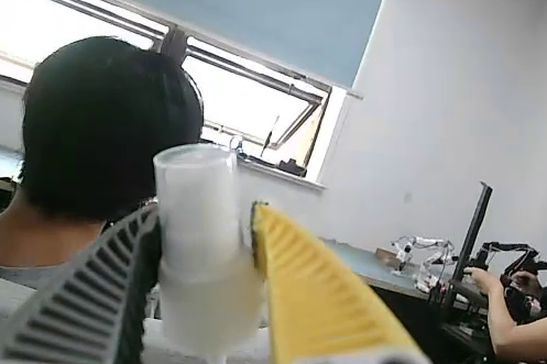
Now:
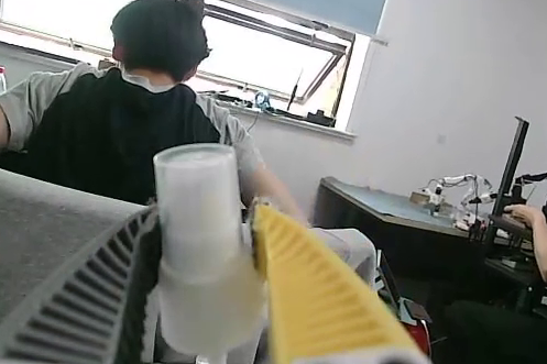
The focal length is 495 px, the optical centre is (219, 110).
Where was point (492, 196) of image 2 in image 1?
[454, 258]
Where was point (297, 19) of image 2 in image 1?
[277, 67]
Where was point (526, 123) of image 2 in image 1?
[490, 189]
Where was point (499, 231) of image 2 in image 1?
[458, 296]
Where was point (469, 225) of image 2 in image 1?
[429, 288]
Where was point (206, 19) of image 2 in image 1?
[187, 59]
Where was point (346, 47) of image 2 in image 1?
[322, 98]
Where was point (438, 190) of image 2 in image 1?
[407, 248]
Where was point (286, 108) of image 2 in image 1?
[260, 153]
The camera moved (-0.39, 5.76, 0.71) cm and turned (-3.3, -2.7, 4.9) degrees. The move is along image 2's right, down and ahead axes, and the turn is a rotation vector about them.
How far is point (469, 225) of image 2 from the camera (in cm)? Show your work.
Match in image 1: (429, 288)
Lens distortion: small
Corrected for the turn = (429, 288) rotated by (3.3, 2.7, -4.9) degrees = (466, 240)
Shift in y = 240 - 225 = 15 px
Pixels from centre = 240 - 110 = 130 px
Depth = (focal length × move down - pixels from centre × move ahead) / shift = (495 × 5.76 - 130 × 0.71) / 15 = (2851.2 - 92.3) / 15 = 2758.9 / 15 = 183.9 cm
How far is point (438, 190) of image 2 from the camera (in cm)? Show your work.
Match in image 1: (407, 248)
Lens distortion: small
Corrected for the turn = (407, 248) rotated by (3.3, 2.7, -4.9) degrees = (441, 203)
Shift in y = 203 - 190 = 13 px
Pixels from centre = 203 - 110 = 93 px
Depth = (focal length × move down - pixels from centre × move ahead) / shift = (495 × 5.76 - 93 × 0.71) / 13 = (2851.2 - 66.03) / 13 = 2785.17 / 13 = 214.2 cm
